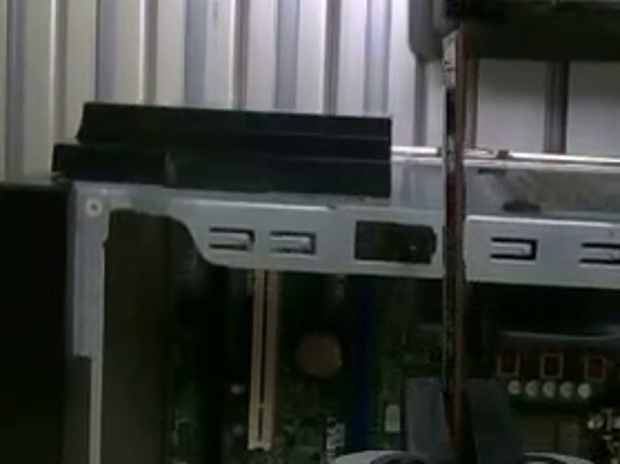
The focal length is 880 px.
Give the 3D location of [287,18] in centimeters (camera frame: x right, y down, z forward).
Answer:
(-0.9, -9.2, 37.4)

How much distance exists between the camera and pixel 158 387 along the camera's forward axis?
38.7cm

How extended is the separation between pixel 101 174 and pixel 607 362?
0.240m

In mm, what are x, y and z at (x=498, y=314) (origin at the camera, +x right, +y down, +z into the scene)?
(51, 22, 235)

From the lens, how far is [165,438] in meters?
0.397

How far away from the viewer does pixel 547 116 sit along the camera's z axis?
14.58 inches

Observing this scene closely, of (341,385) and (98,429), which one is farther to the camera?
(341,385)

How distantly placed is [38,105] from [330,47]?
0.130 m

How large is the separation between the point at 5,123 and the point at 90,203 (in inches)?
7.48

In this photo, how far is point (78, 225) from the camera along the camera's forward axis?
0.228 metres

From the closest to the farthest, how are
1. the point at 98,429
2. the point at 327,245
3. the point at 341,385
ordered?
the point at 327,245 → the point at 98,429 → the point at 341,385

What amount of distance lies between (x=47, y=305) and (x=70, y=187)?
1.18 inches

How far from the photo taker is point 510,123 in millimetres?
372

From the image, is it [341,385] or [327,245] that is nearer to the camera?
[327,245]

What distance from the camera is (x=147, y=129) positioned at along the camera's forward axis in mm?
247

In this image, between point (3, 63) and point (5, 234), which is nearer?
point (5, 234)

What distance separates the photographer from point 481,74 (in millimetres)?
370

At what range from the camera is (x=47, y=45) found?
0.387 meters

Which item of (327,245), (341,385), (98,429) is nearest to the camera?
(327,245)

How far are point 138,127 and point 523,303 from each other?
116mm

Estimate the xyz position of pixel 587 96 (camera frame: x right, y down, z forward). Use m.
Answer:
(0.120, -0.058, 0.367)

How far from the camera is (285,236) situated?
0.710ft
